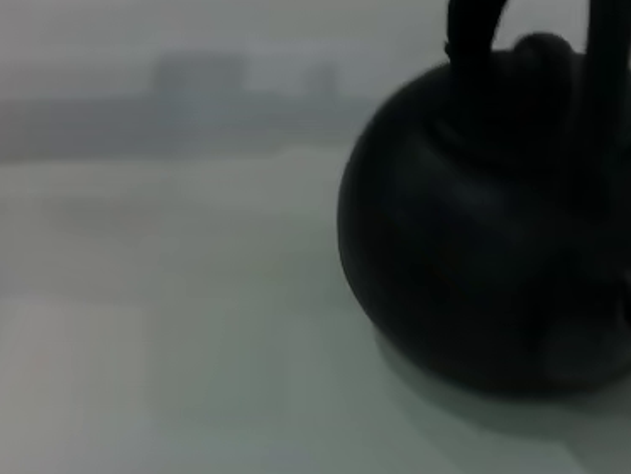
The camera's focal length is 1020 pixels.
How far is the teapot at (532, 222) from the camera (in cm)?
30.7
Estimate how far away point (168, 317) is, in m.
0.384
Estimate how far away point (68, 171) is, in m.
0.450
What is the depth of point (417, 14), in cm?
54.2
